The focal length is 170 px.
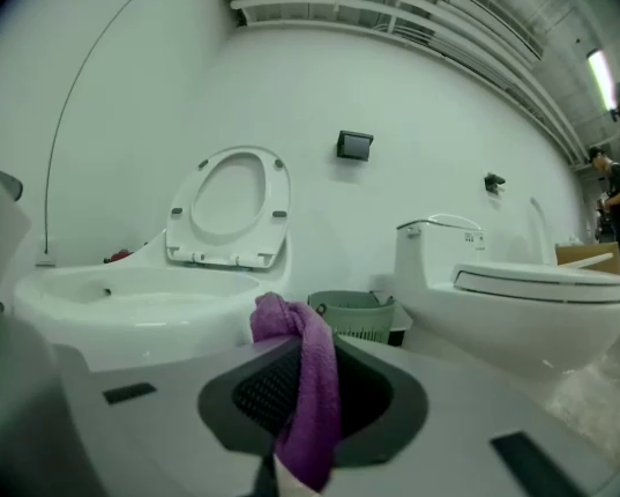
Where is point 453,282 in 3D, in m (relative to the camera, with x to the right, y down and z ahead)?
(0.393, 0.094, 0.394)

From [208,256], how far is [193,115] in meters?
1.117

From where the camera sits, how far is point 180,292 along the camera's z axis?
0.376 metres

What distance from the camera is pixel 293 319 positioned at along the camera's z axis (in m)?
0.106

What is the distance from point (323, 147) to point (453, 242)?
2.554ft

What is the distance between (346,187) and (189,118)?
1.119m

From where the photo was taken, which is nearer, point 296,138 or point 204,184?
point 204,184

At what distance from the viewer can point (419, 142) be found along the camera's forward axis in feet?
2.965

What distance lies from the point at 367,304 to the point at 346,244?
30.5cm

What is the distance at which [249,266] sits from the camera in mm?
425

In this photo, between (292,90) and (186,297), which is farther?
(292,90)

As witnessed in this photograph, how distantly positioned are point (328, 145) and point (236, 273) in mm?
839

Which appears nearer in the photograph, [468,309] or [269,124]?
[468,309]

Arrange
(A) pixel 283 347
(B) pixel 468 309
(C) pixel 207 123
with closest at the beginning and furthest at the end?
(A) pixel 283 347
(B) pixel 468 309
(C) pixel 207 123

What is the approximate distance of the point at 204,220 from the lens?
458 millimetres

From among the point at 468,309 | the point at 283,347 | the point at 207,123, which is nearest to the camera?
the point at 283,347

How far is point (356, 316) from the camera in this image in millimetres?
503

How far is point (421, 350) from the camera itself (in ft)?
1.661

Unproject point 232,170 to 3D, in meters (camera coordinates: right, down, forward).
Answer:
(-0.260, -0.261, 0.533)

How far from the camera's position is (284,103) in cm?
88.7

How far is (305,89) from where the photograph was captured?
897 mm

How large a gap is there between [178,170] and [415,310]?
134.8 centimetres

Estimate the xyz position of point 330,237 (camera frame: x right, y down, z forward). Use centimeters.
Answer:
(10.3, -5.4, 85.3)
